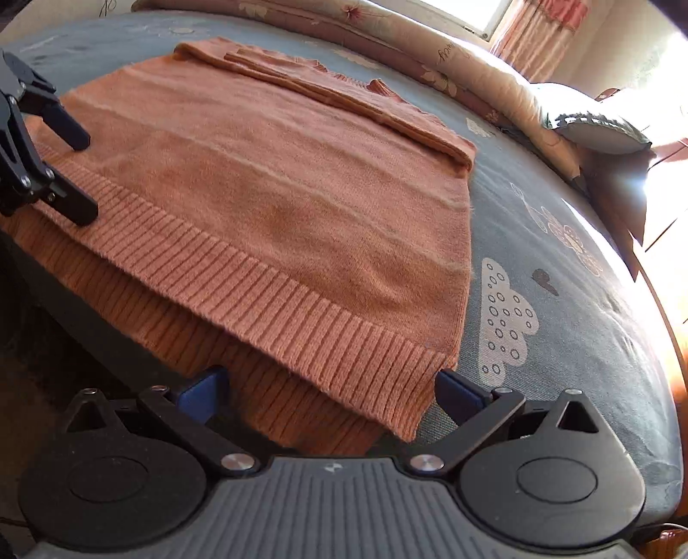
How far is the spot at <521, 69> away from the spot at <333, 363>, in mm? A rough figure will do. Approx. 2564 millimetres
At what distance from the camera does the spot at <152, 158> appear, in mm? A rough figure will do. Approx. 196 millimetres
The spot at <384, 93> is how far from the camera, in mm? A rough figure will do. Approx. 475 millimetres
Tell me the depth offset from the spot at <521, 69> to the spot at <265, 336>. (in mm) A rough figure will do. Approx. -1421 millimetres
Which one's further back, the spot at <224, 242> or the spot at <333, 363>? The spot at <224, 242>
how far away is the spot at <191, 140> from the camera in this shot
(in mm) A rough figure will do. Approx. 220 millimetres
